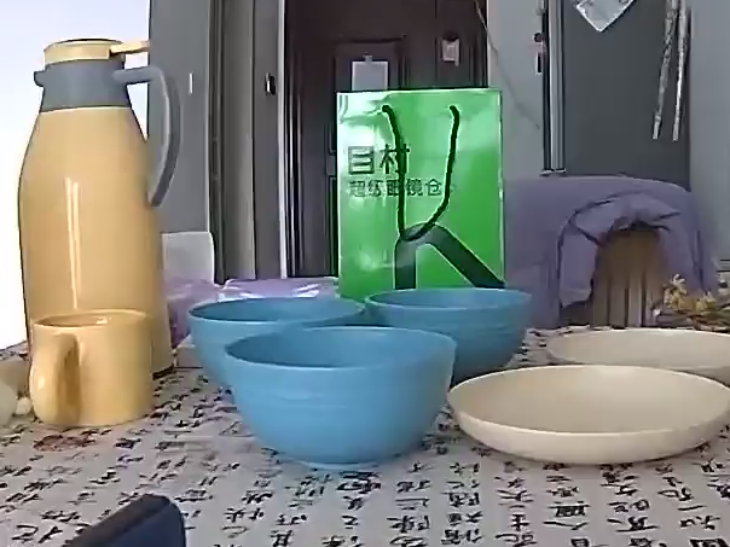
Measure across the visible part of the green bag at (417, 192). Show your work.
True size ≈ 17.4 cm
Edge pixels: (336, 194), (501, 191)
Size in pixels = √((501 - 336)² + (194 - 191)²) = 165 px
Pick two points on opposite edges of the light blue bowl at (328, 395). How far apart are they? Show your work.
True size ≈ 13.1 cm
Edge pixels: (232, 396), (445, 396)
Size in pixels = 445 - 232 = 213 px
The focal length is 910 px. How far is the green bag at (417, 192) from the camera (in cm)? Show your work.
Distance = focal length × true size / size in pixels = 910 × 17.4 / 165 = 96.0 cm
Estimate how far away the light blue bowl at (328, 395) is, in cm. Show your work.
Distance = focal length × true size / size in pixels = 910 × 13.1 / 213 = 56.0 cm
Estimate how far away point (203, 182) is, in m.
3.881
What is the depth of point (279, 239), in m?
5.139
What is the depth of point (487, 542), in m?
0.439
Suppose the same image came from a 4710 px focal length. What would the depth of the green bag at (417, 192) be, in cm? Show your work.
Distance = focal length × true size / size in pixels = 4710 × 17.4 / 165 = 496.7 cm
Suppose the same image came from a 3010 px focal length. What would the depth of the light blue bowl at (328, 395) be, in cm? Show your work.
Distance = focal length × true size / size in pixels = 3010 × 13.1 / 213 = 185.1 cm
